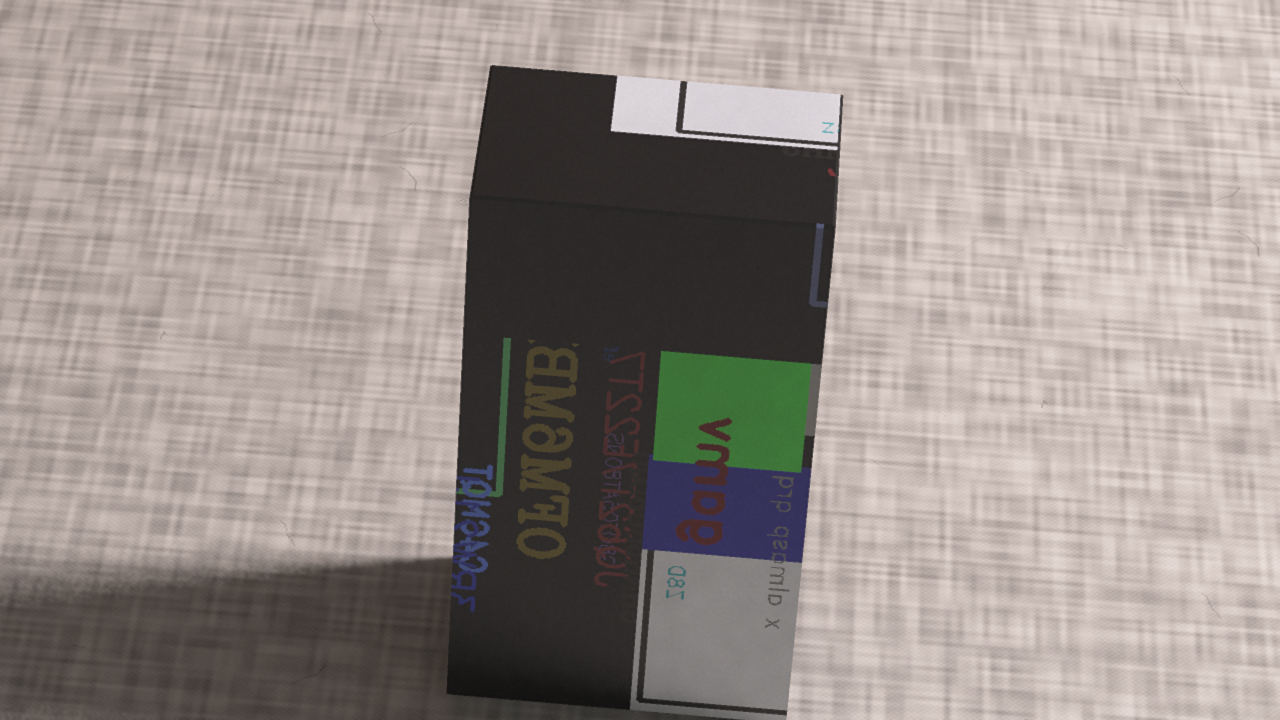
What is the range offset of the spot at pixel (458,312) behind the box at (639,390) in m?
Close to 0.20 m.
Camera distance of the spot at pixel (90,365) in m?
Approximately 1.46 m.
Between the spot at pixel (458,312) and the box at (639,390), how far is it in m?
My estimate is 0.21 m.
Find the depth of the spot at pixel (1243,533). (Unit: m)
About 1.43 m from the camera.
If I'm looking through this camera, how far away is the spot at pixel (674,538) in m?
I'd estimate 1.31 m.
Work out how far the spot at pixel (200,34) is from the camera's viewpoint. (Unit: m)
Maybe 1.59 m.
